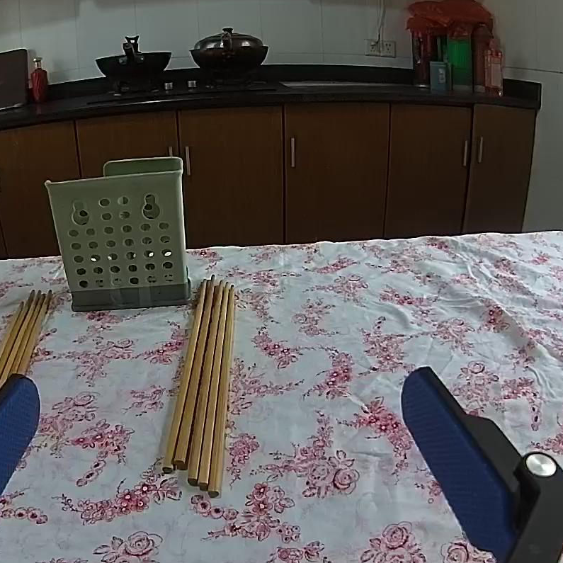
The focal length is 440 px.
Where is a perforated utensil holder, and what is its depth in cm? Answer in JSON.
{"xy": [122, 239], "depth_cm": 40.8}
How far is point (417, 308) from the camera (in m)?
0.411
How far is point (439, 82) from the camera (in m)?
1.668
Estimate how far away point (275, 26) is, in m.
1.825
